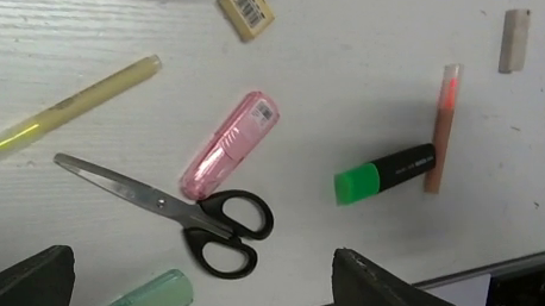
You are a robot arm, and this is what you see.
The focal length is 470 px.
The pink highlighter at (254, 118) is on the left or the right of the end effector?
Right, I think.
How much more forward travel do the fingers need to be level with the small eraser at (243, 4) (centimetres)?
Looks like 20.4 cm.
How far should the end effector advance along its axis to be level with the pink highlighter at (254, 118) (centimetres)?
Roughly 16.3 cm.
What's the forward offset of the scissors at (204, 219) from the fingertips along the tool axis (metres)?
The scissors at (204, 219): 0.114 m.
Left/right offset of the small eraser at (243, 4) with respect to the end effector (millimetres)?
20 mm right, more or less.
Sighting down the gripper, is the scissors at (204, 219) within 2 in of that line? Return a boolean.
false
